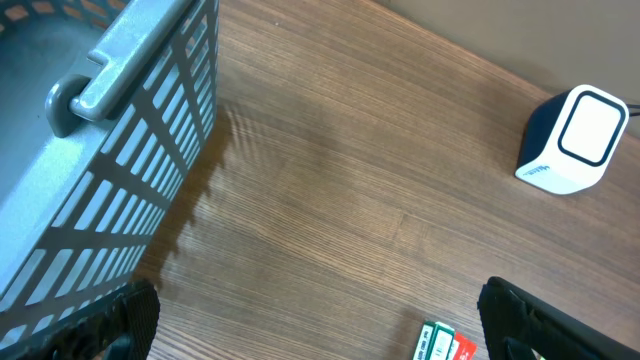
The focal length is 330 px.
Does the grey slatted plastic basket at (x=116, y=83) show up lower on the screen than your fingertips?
no
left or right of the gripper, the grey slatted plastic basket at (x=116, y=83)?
left
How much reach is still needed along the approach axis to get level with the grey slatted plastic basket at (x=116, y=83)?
about 5.2 centimeters
